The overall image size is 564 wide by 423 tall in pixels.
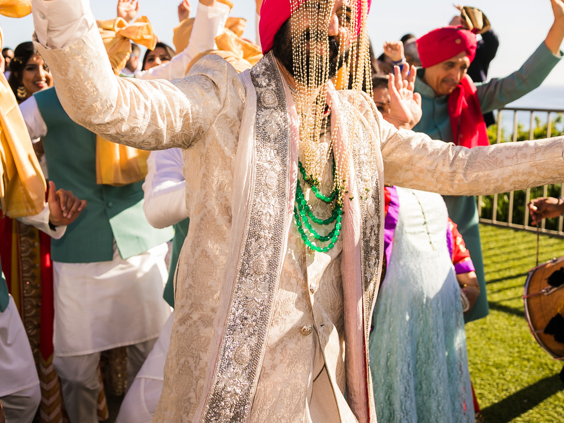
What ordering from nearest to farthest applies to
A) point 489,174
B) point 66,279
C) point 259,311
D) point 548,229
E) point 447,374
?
point 259,311 → point 489,174 → point 447,374 → point 66,279 → point 548,229

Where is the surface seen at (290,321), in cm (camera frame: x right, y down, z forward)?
(2, 31, 193)

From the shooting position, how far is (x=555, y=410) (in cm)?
417

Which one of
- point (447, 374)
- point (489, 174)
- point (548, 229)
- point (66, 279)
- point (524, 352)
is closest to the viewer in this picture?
point (489, 174)

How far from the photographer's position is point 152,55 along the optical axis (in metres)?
6.53

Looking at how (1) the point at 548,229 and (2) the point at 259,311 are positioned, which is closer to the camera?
(2) the point at 259,311

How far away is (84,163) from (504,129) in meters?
7.57

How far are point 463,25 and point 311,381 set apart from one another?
3114 mm

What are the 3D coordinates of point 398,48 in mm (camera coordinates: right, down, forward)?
(766, -1087, 4528)

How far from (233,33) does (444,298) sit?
299cm

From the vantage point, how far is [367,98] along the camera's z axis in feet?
7.22

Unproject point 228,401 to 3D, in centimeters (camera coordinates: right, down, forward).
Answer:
(-14, 50, 179)

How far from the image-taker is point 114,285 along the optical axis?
3669 mm

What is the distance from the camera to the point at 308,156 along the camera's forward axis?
1975mm

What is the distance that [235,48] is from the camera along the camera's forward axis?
434 cm

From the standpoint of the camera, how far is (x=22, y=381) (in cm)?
315

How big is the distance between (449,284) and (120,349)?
96.6 inches

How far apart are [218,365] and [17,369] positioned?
1762 mm

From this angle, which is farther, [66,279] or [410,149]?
[66,279]

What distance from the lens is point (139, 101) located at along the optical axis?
1538mm

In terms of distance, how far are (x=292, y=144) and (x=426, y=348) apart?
1.47 meters

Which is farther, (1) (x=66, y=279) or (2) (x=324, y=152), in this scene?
(1) (x=66, y=279)

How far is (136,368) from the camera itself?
3.97m
